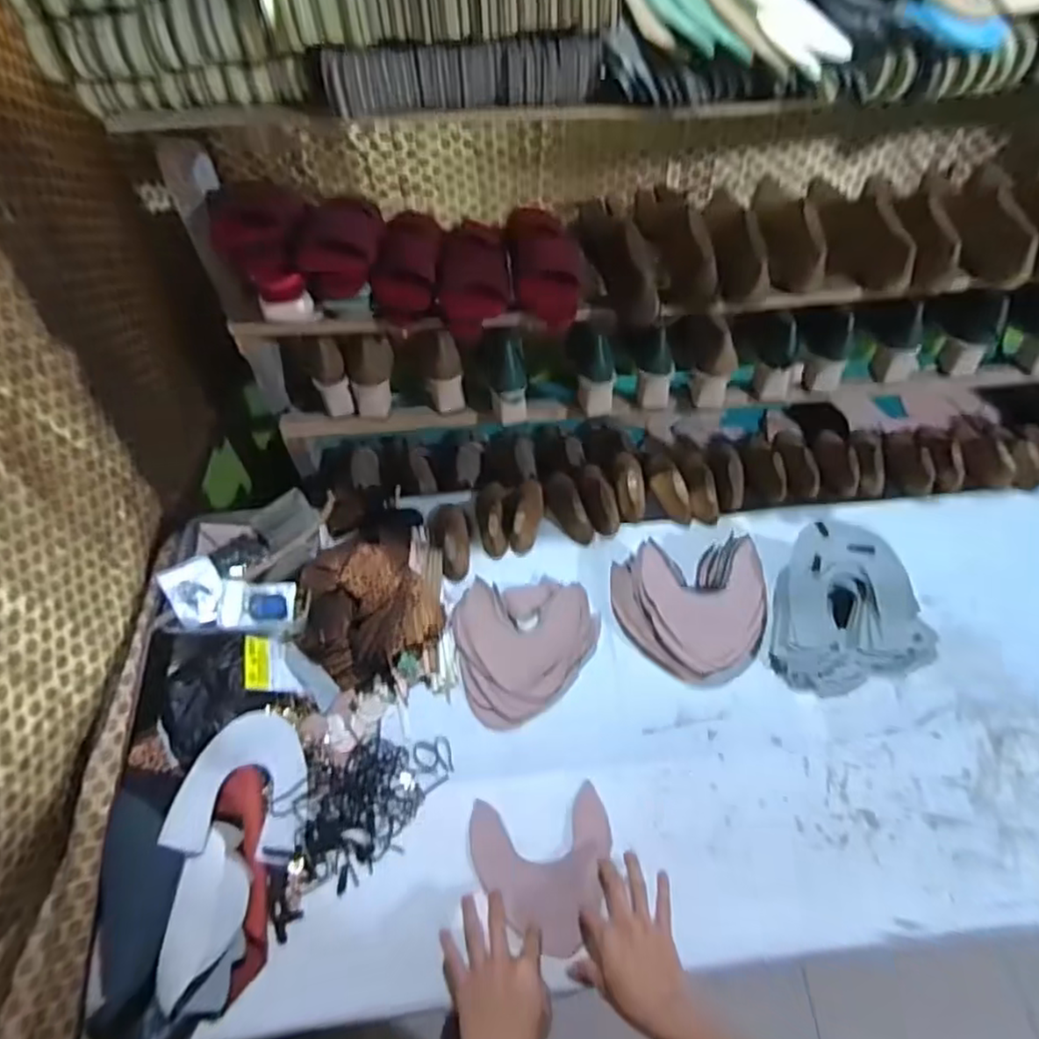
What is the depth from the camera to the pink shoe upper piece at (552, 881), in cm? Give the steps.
Opposite edges: (579, 787), (578, 950)
True size parallel to the image plane ≈ 19.0 cm
Apparent size = √((579 - 578)² + (950 - 787)²) = 163 px
Focal length ≈ 670 px
Distance from the camera = focal length · true size / apparent size = 670 · 19.0 / 163 = 78.1 cm
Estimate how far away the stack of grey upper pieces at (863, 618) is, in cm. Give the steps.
Opposite edges: (834, 519), (834, 696)
True size parallel to the image plane ≈ 23.5 cm
Apparent size = 696 - 519 = 177 px
Distance from the camera = focal length · true size / apparent size = 670 · 23.5 / 177 = 89.0 cm
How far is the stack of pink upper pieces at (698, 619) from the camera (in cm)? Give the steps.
Opposite edges: (612, 611), (767, 611)
True size parallel to the image plane ≈ 21.5 cm
Apparent size = 767 - 612 = 155 px
Distance from the camera = focal length · true size / apparent size = 670 · 21.5 / 155 = 92.9 cm
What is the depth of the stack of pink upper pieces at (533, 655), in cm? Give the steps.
Opposite edges: (516, 586), (516, 729)
True size parallel to the image plane ≈ 19.8 cm
Apparent size = 729 - 586 = 143 px
Distance from the camera = focal length · true size / apparent size = 670 · 19.8 / 143 = 92.8 cm
